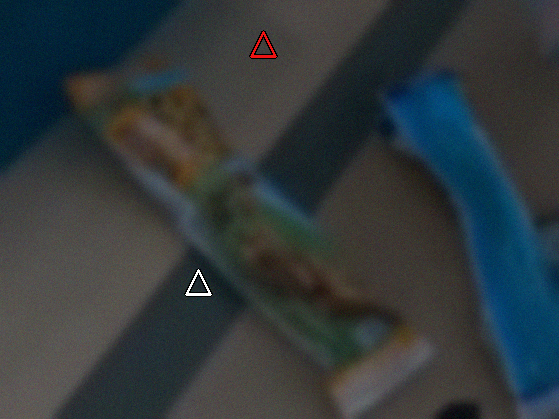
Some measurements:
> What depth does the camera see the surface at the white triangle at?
The distance between the lens and the surface at the white triangle is 292mm.
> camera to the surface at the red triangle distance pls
The picture puts the surface at the red triangle at a depth of 347mm.
